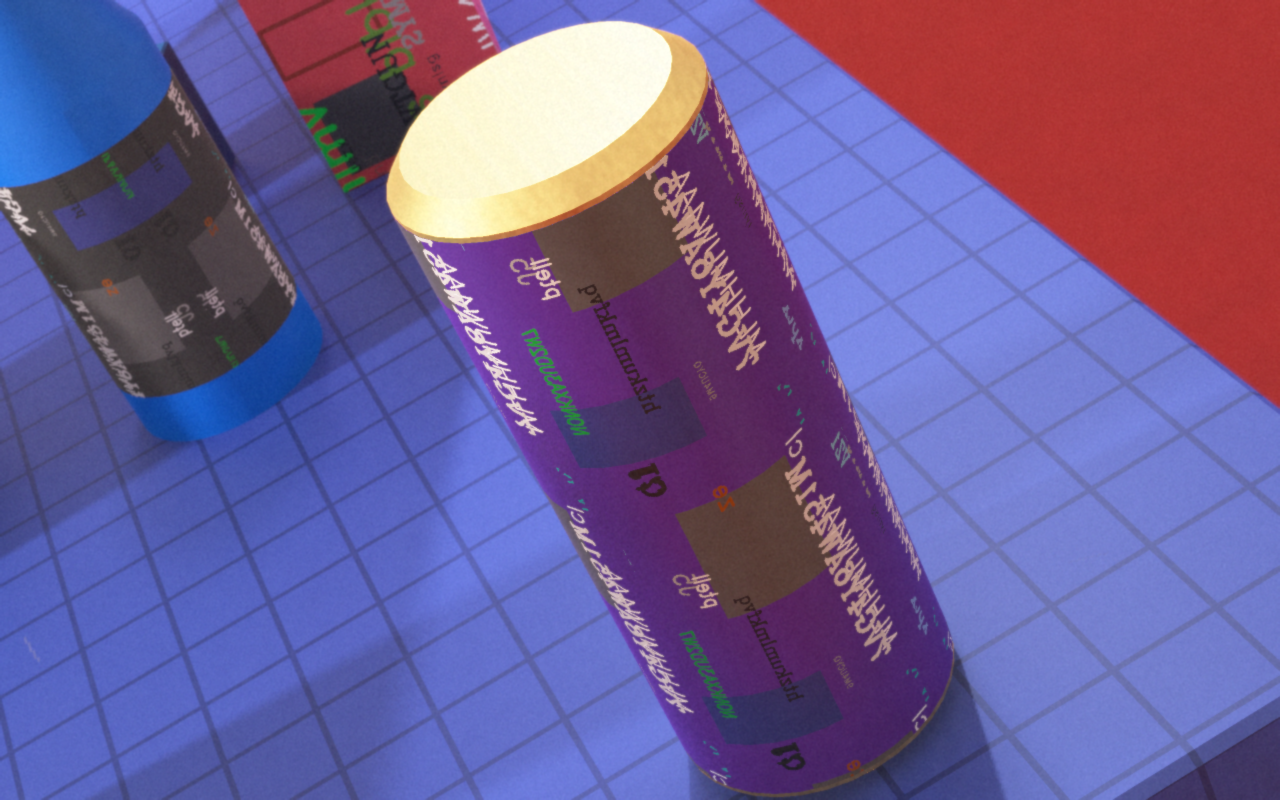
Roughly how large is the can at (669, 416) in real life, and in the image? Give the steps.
Actual size ≈ 13.8 cm
Edges: (510, 48), (830, 787)
Size in pixels = √((830 - 510)² + (787 - 48)²) = 805 px
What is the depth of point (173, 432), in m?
0.59
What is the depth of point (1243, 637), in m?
0.40
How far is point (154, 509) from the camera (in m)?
0.57
